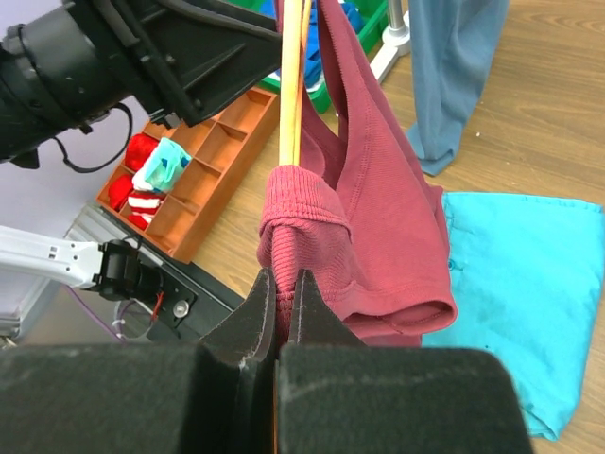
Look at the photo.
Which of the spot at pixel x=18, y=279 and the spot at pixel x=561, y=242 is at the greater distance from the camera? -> The spot at pixel x=18, y=279 is the farther one.
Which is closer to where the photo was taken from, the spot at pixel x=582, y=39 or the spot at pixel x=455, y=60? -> The spot at pixel x=455, y=60.
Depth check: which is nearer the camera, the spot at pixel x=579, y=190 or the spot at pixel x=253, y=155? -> It looks like the spot at pixel x=579, y=190 is nearer.
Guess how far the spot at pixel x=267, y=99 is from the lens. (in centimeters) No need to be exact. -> Somewhere near 70 centimetres.
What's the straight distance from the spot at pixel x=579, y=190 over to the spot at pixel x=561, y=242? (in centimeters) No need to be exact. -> Estimated: 10 centimetres.
